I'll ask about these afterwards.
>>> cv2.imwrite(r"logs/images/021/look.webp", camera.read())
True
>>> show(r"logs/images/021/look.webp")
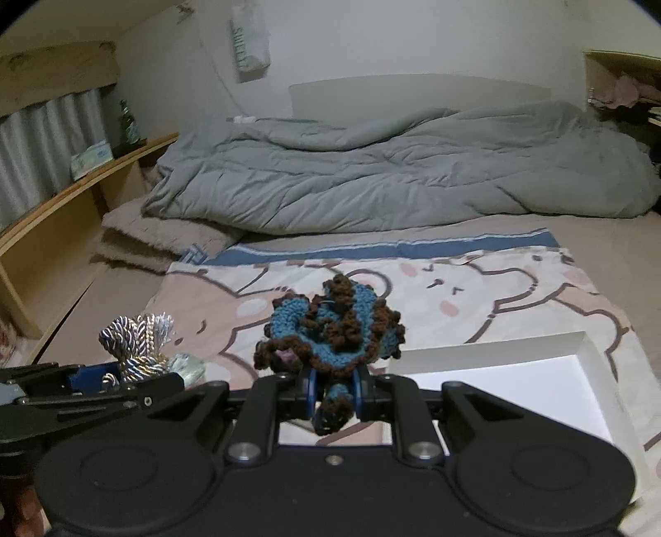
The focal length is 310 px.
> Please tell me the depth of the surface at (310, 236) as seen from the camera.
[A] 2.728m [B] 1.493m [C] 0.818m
C
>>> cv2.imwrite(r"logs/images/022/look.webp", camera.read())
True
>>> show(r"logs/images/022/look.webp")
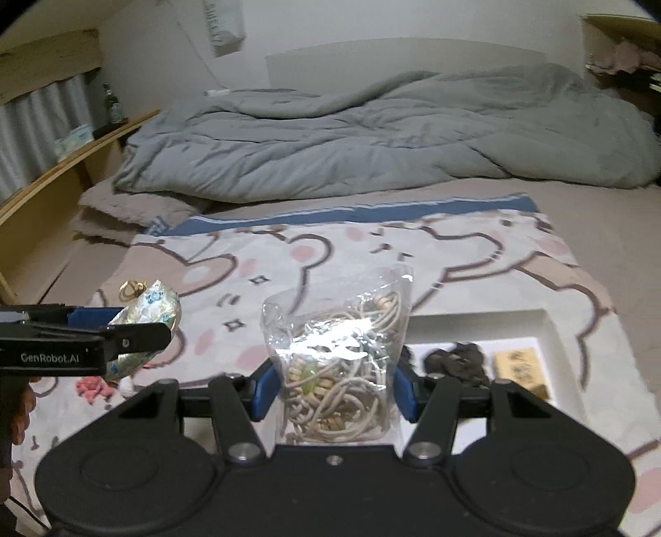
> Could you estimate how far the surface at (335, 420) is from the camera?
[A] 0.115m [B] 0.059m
A
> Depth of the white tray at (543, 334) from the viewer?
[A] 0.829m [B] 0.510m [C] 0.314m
C
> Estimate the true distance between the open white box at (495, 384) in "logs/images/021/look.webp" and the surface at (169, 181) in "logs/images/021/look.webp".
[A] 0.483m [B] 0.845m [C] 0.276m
B
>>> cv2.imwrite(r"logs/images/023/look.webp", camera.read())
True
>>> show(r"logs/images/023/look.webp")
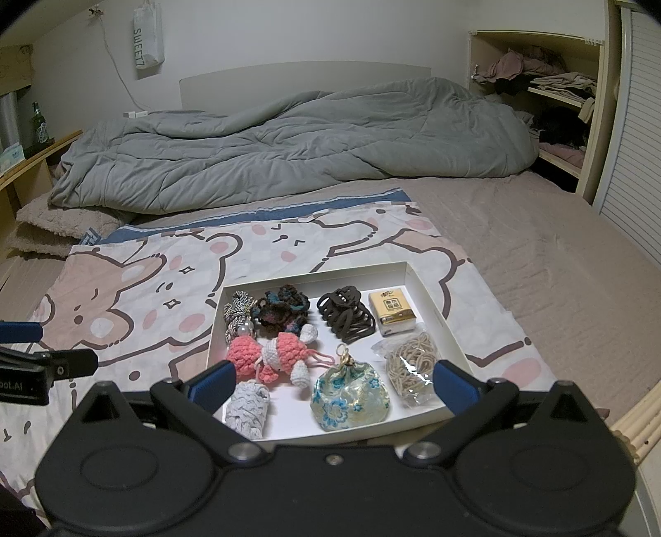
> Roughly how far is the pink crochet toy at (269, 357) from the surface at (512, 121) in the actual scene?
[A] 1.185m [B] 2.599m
A
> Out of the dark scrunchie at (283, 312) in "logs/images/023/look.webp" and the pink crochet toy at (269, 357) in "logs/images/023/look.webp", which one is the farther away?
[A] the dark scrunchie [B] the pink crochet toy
A
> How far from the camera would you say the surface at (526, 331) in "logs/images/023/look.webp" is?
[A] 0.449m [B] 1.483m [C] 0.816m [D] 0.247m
A
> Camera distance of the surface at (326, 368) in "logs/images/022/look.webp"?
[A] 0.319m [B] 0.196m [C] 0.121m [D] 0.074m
C
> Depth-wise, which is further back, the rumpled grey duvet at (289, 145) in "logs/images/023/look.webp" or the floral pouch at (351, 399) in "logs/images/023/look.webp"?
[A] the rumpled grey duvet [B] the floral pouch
A
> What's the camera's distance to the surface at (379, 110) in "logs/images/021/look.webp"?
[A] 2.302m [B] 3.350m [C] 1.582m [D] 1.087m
D
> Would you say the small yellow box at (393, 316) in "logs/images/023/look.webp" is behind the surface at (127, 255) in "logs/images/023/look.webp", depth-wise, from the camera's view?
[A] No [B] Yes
A
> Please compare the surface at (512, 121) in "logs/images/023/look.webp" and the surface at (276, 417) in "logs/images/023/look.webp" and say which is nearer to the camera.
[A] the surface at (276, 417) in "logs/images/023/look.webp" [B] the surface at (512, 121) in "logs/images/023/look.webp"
A
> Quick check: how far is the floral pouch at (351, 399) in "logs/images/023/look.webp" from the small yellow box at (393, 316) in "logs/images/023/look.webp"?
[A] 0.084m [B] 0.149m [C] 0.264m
B
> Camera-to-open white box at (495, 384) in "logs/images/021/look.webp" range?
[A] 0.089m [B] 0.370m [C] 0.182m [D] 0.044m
B
